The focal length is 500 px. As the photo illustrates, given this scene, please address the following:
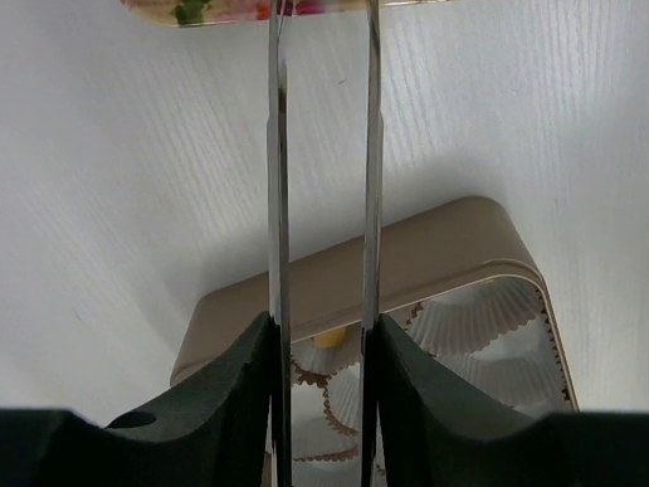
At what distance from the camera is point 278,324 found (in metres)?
0.129

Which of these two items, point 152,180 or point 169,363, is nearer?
point 152,180

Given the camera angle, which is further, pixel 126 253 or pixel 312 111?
pixel 126 253

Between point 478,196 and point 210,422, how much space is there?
7.84 inches

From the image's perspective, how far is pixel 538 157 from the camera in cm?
22.7

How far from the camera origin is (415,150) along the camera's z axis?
0.227 meters

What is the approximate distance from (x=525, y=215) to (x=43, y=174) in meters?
0.235

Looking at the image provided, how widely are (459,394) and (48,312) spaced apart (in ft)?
0.903

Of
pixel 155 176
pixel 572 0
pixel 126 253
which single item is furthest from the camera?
pixel 126 253

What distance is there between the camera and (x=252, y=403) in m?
0.083

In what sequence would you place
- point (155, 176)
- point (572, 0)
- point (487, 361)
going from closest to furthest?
point (572, 0), point (155, 176), point (487, 361)

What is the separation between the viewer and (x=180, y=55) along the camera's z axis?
0.207m

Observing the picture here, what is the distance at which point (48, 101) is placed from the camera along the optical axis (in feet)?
0.715

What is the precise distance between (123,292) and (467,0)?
0.224 meters

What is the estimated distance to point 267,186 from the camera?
0.239m

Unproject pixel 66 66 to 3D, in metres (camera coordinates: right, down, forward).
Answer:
(-0.108, -0.074, 0.210)

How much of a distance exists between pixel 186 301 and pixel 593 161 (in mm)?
222

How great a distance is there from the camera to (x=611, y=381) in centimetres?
30.9

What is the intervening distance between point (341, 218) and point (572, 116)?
114 millimetres

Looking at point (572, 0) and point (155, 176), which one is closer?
point (572, 0)

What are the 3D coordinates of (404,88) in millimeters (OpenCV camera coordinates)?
(34, -66, 212)

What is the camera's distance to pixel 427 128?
0.726ft

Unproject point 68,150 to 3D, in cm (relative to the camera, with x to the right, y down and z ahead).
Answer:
(-11.8, -4.3, 23.1)
